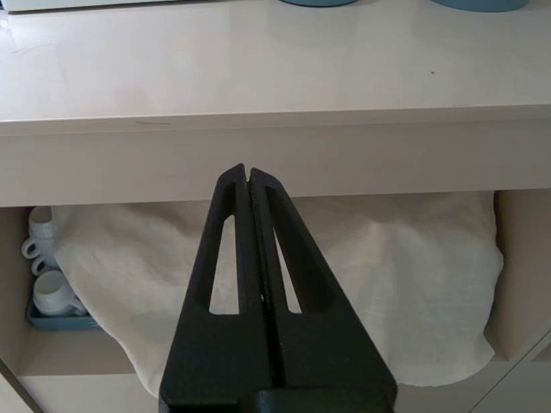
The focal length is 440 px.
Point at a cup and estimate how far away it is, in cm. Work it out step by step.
Location: (55, 298)
Opposite edges: (41, 275), (63, 315)
Size in the image = sqrt((63 - 41)**2 + (315 - 275)**2) = 46 px
Actual size ~ 7.8 cm
Depth = focal length * actual size / size in the image = 440 * 7.8 / 46 = 74.6 cm
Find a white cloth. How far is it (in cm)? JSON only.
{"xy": [408, 246], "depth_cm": 64.5}
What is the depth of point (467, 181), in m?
0.42
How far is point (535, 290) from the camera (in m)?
0.64
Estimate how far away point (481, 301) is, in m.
0.69
